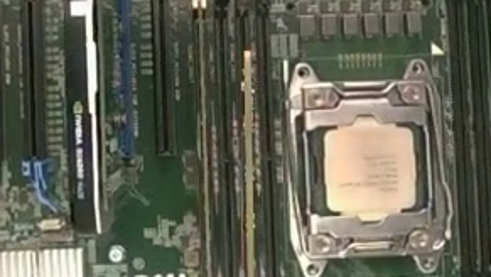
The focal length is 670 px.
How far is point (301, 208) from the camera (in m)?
0.318
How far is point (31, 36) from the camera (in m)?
0.314
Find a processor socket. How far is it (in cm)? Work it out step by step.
Position in the image: (370, 196)
Edge pixels: (363, 82), (371, 256)
Span in the image = √((371 - 363)² + (256 - 82)²) = 174 px
Physical span ≈ 8.2 cm
Depth = focal length × physical span / span in the image = 670 × 8.2 / 174 = 31.6 cm
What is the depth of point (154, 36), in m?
0.321
